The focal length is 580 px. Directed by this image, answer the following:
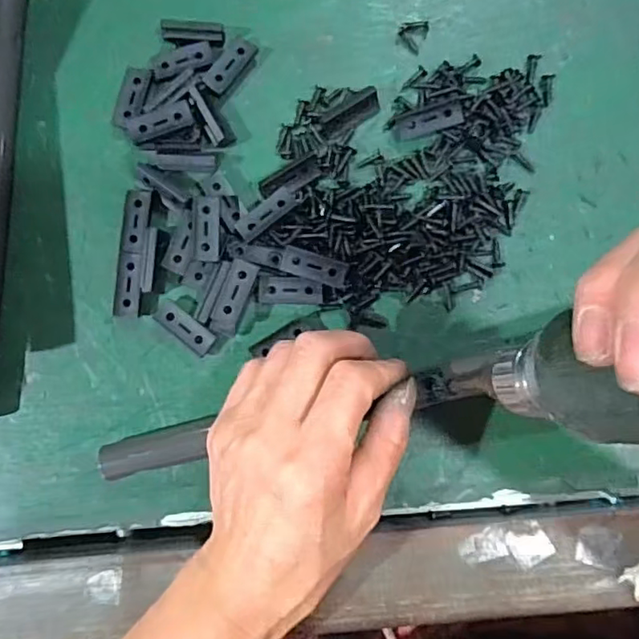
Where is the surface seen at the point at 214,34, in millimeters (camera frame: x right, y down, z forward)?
(-59, -161, 315)

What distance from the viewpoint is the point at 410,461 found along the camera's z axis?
309 mm

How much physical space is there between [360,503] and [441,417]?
8.5 cm

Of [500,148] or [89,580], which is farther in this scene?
[500,148]

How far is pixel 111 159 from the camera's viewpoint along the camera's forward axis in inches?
12.51

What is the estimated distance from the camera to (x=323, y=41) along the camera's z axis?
1.081ft

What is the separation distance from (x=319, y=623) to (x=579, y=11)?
1.201ft

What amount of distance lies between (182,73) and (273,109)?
0.054 meters

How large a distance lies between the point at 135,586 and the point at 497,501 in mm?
191

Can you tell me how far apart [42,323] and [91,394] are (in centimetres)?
4.9

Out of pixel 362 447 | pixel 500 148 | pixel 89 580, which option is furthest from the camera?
pixel 500 148

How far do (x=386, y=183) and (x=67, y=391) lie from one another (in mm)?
210

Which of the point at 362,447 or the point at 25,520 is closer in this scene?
the point at 362,447

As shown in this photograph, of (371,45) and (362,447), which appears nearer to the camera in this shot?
(362,447)

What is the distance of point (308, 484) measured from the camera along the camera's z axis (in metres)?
0.222

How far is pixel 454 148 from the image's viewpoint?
1.058 ft

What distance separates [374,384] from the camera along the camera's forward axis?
243mm

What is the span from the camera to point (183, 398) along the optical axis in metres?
0.313

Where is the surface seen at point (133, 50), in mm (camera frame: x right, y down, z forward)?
(-107, -155, 321)

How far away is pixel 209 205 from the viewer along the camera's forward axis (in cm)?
30.5

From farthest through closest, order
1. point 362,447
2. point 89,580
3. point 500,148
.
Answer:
point 500,148
point 89,580
point 362,447

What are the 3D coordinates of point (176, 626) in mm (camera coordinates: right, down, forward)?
(-63, 134, 254)

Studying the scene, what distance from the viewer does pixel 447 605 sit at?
0.298 meters
